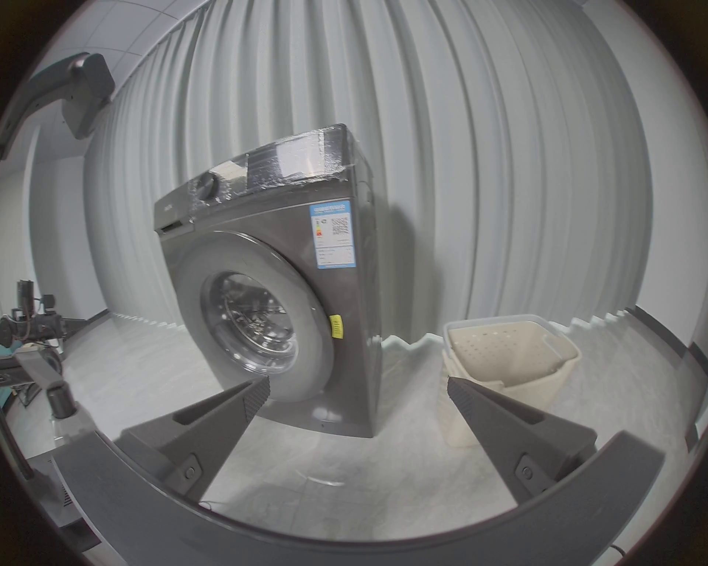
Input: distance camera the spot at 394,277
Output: 879 mm.
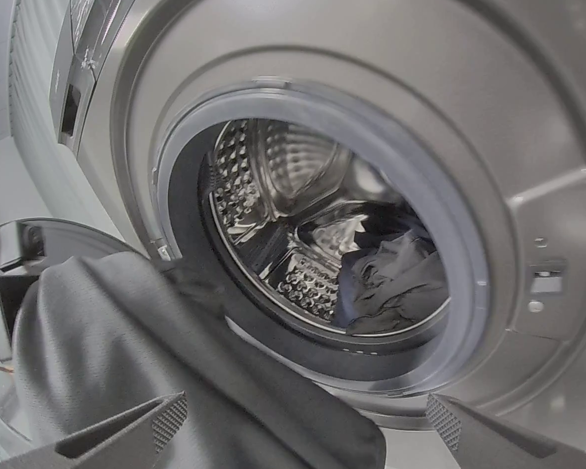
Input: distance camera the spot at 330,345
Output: 327 mm.
